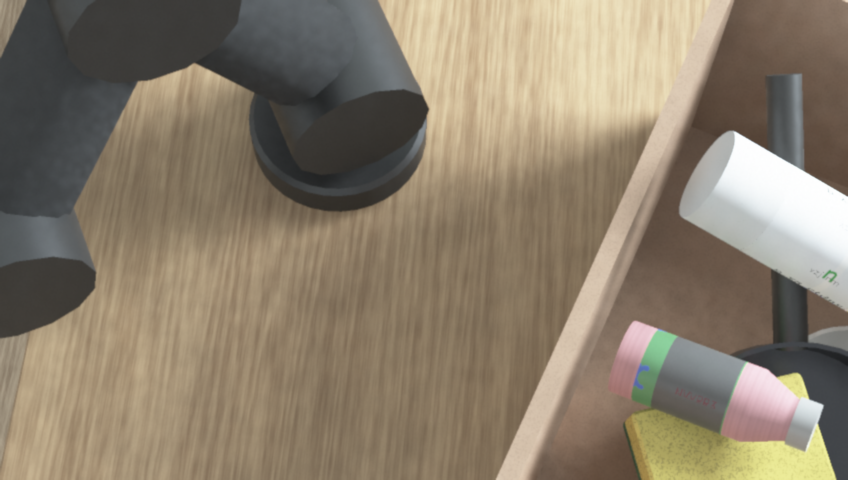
- proximity winner the bottle at [710, 389] vs the spot at [394, 11]: bottle at [710, 389]
- range to the spot at [478, 454] (cm): 106.6
- the spot at [306, 171] camera distance (cm): 112.0
- straight-line distance the spot at [478, 454] to the bottle at [710, 389] (cm): 23.5
